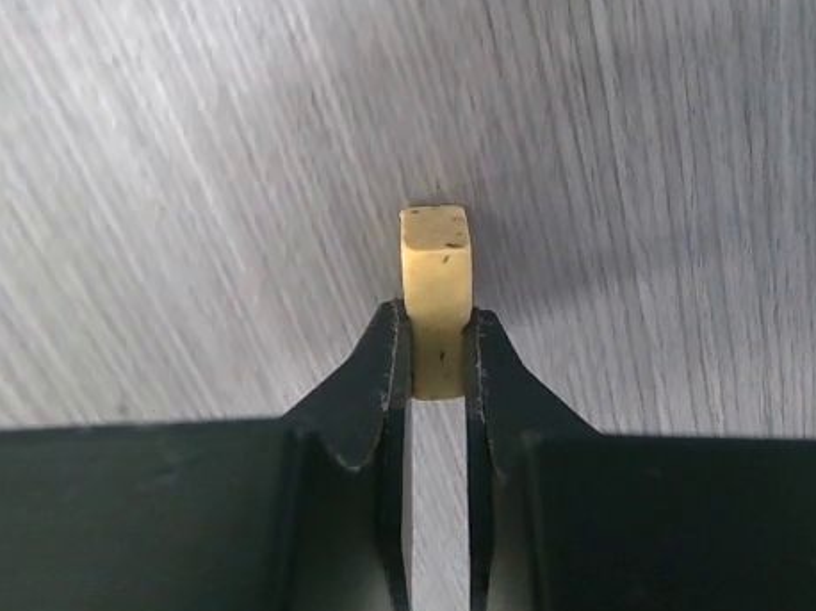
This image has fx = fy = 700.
(1) How broad is the tan eraser (cm)?
Solution: 1.2
(2) Please tell me how long the tan eraser is. Measure in cm.
Solution: 3.8
